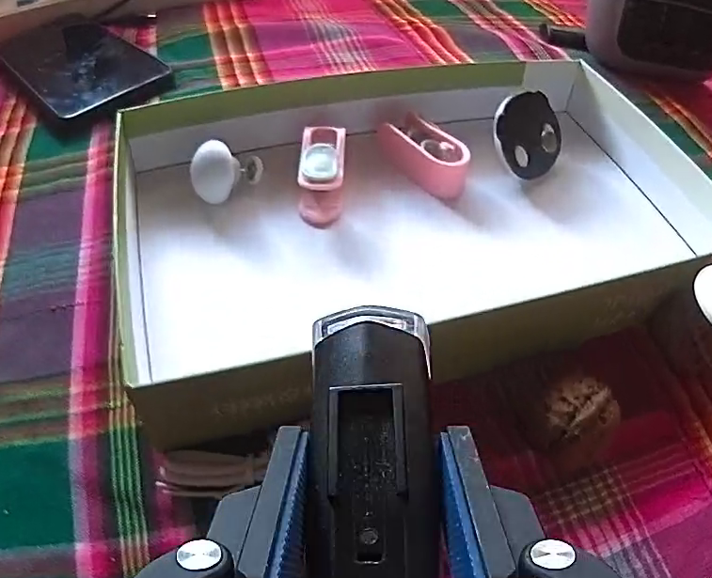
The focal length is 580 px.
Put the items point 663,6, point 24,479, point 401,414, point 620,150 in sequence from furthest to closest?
point 663,6
point 620,150
point 24,479
point 401,414

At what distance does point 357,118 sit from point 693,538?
0.754 ft

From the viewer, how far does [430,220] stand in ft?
0.792

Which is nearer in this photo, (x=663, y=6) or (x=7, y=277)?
(x=7, y=277)

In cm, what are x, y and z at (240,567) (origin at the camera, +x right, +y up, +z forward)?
(-1.7, -4.1, 7.7)

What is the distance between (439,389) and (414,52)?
0.244 m

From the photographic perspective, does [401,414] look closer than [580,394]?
Yes

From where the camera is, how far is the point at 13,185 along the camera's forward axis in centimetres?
25.1

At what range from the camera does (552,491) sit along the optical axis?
0.544 ft

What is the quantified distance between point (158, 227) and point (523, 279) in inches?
5.90

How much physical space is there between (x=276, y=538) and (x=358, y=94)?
22.2 cm

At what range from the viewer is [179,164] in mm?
259

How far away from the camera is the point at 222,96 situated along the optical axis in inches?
9.57

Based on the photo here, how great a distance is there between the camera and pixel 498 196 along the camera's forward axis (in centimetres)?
25.4

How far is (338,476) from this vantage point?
0.105 meters

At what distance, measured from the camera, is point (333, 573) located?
9.7 centimetres

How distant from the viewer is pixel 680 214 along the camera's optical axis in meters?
0.241

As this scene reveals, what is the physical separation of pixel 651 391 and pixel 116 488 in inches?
7.31

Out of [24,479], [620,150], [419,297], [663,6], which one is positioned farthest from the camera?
[663,6]

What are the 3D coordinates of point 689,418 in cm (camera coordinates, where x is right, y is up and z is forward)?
(12.1, -4.7, 18.3)

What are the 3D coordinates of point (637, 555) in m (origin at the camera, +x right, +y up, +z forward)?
(0.087, -0.083, 0.151)

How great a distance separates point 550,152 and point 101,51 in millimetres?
281
